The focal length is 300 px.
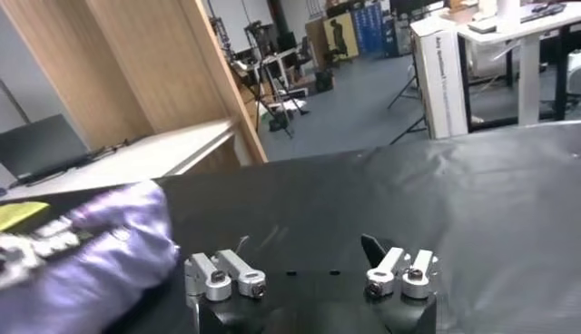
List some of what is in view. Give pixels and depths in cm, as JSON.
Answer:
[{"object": "shirt", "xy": [91, 259], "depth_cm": 29.9}]

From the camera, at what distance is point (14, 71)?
3089 millimetres

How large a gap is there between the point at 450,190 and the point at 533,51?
108.7 centimetres

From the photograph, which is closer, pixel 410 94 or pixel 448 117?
pixel 448 117

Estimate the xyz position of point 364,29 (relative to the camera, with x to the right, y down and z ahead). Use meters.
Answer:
(1.372, -2.712, 5.638)

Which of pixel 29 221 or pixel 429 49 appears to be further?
pixel 429 49

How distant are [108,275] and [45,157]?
62.08 inches

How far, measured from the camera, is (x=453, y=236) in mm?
310

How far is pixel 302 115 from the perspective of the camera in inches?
161.55

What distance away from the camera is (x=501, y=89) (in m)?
2.661

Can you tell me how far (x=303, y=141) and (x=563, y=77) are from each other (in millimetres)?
2082

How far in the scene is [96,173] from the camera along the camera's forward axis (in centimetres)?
117.9

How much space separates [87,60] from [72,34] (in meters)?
0.149

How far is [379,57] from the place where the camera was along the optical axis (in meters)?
5.961

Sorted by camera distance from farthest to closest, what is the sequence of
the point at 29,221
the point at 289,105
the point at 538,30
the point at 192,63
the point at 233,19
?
the point at 233,19 → the point at 289,105 → the point at 192,63 → the point at 538,30 → the point at 29,221

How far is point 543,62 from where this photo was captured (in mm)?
2602

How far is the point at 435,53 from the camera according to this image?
1034mm

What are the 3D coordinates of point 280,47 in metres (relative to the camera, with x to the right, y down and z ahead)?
(-0.211, -2.162, 5.163)
